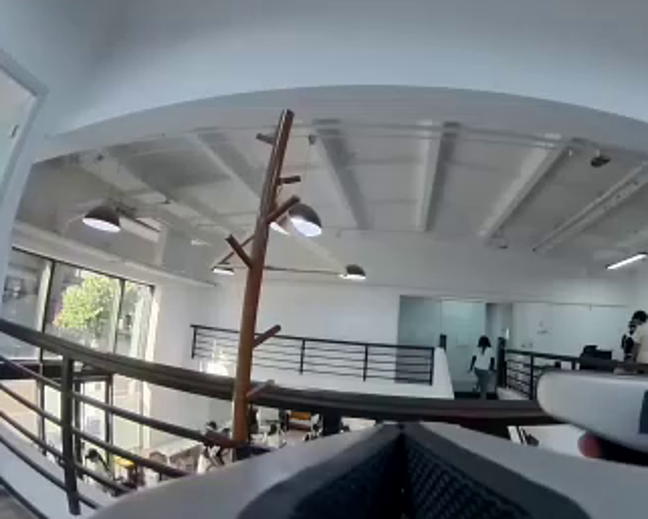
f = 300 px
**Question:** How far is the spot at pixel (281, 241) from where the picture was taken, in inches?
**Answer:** About 261.1 in

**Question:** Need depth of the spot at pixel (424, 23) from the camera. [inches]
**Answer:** About 46.6 in

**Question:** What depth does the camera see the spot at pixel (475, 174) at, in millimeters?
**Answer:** About 4146 mm

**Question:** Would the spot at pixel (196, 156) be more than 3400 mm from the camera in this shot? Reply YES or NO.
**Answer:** YES

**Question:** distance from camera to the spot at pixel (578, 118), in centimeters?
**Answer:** About 98.8 cm

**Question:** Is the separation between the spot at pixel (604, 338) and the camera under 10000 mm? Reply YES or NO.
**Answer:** YES

